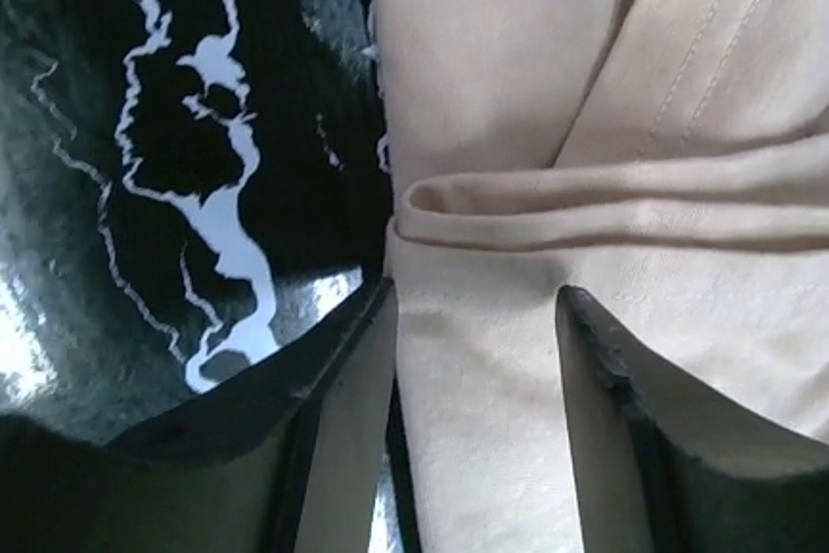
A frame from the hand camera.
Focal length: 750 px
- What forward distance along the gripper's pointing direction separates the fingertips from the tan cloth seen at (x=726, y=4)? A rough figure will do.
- 5 cm
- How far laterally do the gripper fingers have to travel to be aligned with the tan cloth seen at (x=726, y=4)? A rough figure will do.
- right by 5 cm
